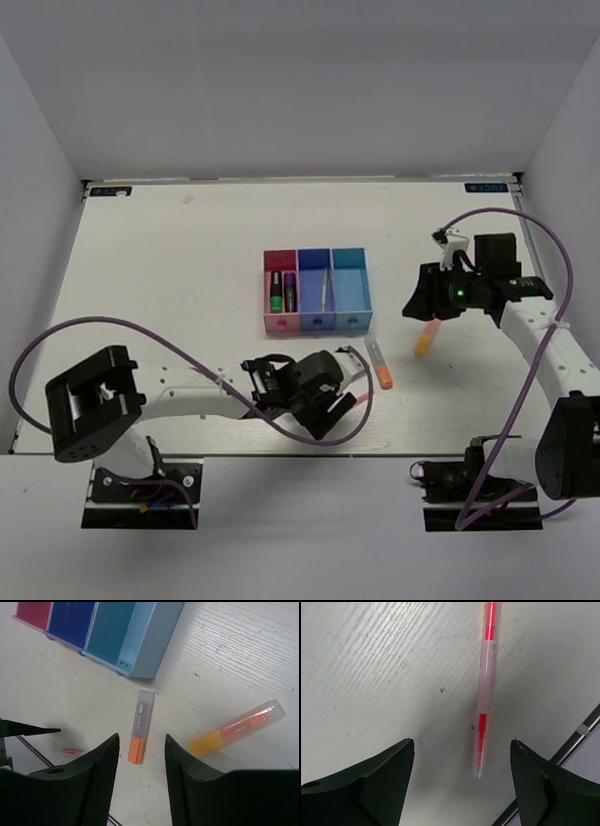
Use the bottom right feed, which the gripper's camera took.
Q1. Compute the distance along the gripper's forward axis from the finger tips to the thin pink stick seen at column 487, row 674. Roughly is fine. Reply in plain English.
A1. Still 4 cm.

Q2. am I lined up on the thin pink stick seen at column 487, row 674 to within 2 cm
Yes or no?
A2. no

